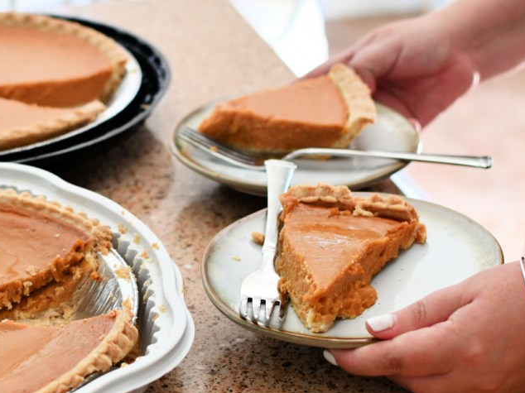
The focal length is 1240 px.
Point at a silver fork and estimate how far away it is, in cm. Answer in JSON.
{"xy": [258, 161], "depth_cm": 76.3}
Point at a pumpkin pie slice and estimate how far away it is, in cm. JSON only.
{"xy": [296, 115], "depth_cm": 77.9}
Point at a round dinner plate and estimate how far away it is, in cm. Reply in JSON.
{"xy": [392, 282], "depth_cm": 62.1}
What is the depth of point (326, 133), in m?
0.772
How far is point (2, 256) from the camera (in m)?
0.641
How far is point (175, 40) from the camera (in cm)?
100.8
